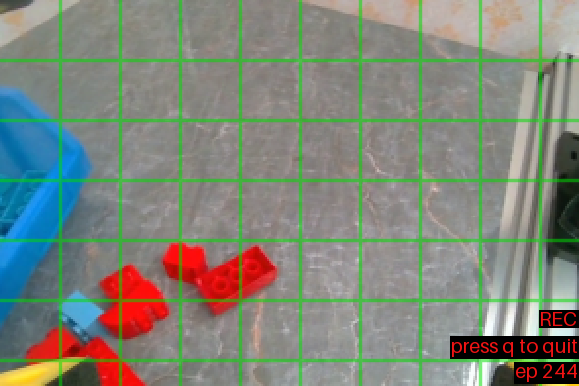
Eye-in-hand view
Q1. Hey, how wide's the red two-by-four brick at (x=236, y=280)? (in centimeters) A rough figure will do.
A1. ~4cm

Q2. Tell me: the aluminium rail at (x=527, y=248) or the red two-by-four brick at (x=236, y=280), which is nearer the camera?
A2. the red two-by-four brick

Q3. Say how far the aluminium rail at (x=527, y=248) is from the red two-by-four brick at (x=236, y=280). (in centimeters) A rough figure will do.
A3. ~29cm

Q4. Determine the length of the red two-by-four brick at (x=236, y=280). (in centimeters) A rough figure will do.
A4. ~7cm

